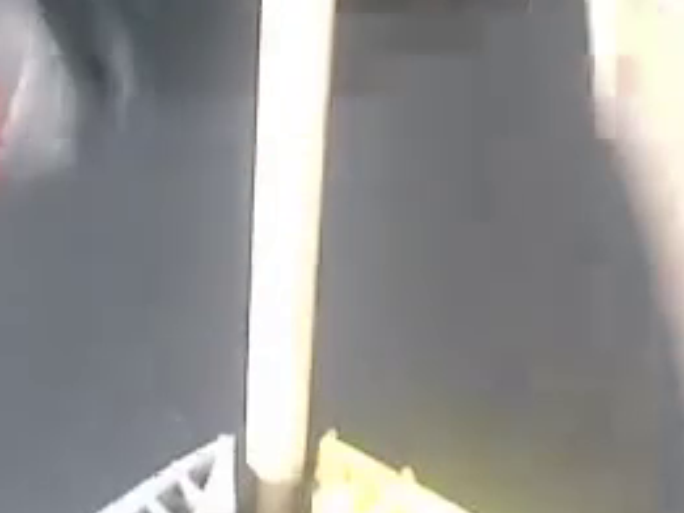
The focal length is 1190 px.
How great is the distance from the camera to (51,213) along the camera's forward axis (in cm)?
58.3

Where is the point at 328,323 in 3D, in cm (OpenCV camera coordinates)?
(-0.5, 2.6, 45.8)

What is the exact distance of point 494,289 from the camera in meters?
0.435

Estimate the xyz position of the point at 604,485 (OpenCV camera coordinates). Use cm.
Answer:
(8.1, 7.1, 36.3)

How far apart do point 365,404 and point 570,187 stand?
4.57 inches

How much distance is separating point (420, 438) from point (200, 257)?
0.504ft

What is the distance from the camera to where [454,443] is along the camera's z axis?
1.299ft

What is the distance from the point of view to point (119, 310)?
51.2 cm

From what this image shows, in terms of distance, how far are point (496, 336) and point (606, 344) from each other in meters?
0.041

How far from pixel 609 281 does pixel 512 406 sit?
0.059m

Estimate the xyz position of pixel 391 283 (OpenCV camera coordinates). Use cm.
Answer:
(1.9, 1.1, 45.9)

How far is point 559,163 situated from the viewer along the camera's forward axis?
465 mm

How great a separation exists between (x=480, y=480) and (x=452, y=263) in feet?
0.327

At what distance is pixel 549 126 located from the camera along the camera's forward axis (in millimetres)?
482

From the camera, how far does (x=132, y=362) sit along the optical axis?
486 mm

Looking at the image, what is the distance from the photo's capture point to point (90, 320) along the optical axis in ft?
1.690

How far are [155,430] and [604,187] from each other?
193 millimetres

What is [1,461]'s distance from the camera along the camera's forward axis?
0.478 m
